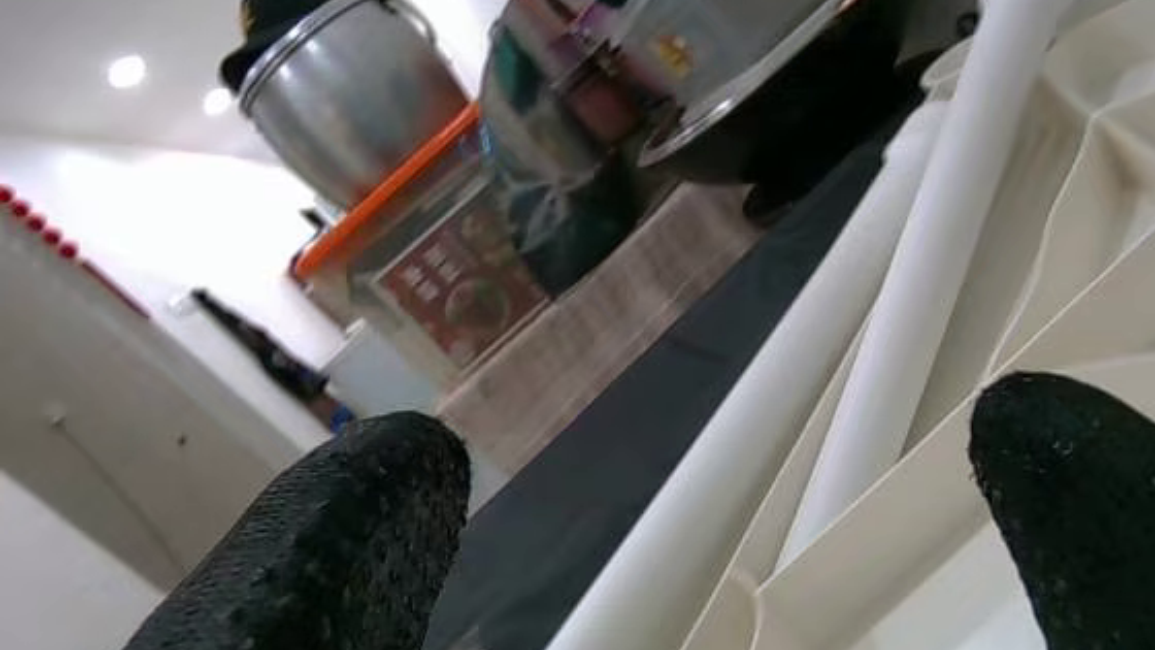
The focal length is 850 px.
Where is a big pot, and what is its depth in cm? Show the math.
Location: (355, 87)
Edge pixels: (279, 156), (427, 25)
Size in pixels = √((427 − 279)² + (156 − 25)²) = 198 px
Real size ≈ 26.5 cm
Distance = focal length × real size / size in pixels = 850 × 26.5 / 198 = 113.8 cm
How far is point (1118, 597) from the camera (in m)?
0.075
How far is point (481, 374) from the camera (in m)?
1.089
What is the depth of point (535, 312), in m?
1.110
